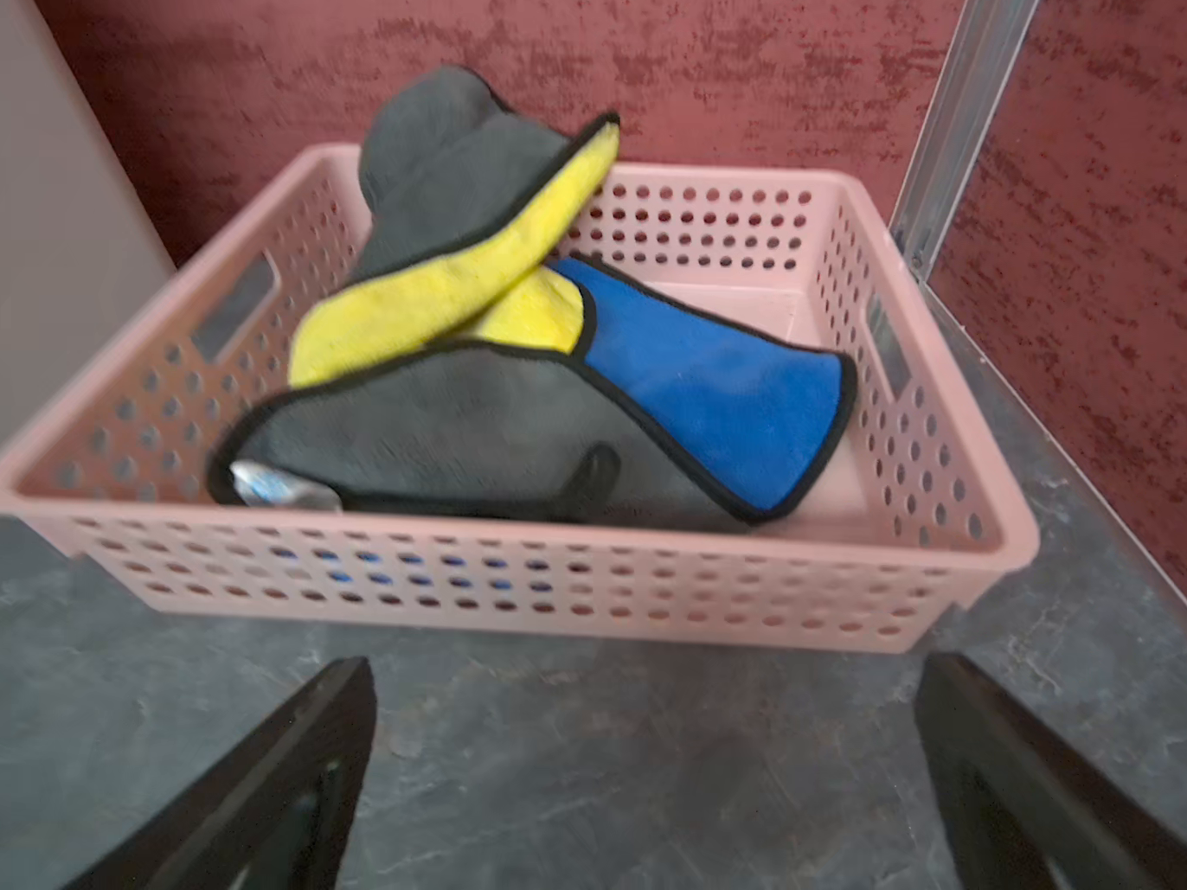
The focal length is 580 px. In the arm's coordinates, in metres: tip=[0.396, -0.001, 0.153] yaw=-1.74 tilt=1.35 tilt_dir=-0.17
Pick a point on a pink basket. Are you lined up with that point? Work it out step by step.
Pink basket: at (498, 572)
Spot straight below the gripper: below the picture
Offset right in the picture ≈ -0.048 m
Offset up in the picture ≈ 0.070 m
Picture right, in the arm's axes = (cos(yaw), sin(yaw)) = (cos(-1.74), sin(-1.74)) = (-0.168, -0.986)
Picture up, in the arm's axes = (-sin(yaw), cos(yaw)) = (0.986, -0.168)
Move = offset right × picture right + offset up × picture up = -0.048 × (-0.168, -0.986) + 0.070 × (0.986, -0.168) = (0.077, 0.036) m
New position = tip + move = (0.396, -0.001) + (0.077, 0.036) = (0.473, 0.035) m
Length of the move = √(0.077² + 0.036²) = 0.085 m
Lined up (within 0.02 m)? 0.085 ≥ 0.02, so no
